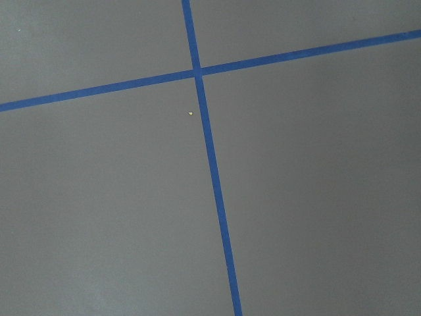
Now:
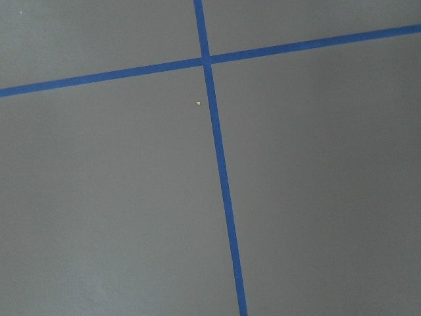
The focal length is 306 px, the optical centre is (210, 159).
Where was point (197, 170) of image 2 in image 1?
[191, 178]
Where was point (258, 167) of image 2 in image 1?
[250, 174]
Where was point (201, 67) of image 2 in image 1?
[193, 79]
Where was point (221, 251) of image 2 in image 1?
[216, 257]
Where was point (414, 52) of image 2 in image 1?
[398, 60]
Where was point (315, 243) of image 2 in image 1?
[307, 247]
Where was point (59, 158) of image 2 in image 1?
[57, 169]
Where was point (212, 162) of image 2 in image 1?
[205, 170]
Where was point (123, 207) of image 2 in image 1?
[119, 215]
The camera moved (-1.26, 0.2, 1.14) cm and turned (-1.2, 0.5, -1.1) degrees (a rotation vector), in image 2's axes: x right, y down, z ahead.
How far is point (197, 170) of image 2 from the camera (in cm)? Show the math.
In image 1: (191, 178)
Lens distortion: small
With the camera's turn undone = (191, 178) rotated by (1.2, -0.5, 1.1) degrees = (188, 171)
Parallax in x = 188 - 197 = -9 px, too small to triangulate
Depth ~ 38.3 cm
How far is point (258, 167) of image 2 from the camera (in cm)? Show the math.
In image 1: (250, 174)
Lens distortion: small
With the camera's turn undone = (250, 174) rotated by (1.2, -0.5, 1.1) degrees = (247, 168)
Parallax in x = 247 - 258 = -11 px
Pixels from centre = 247 - 210 = 37 px
Depth = (focal length * move right - pixels from centre * move ahead) / parallax = (306 * (-1.26) - 37 * 1.14) / (-11) = (-385.56 - 42.18) / (-11) = -427.74 / (-11) = 38.9 cm
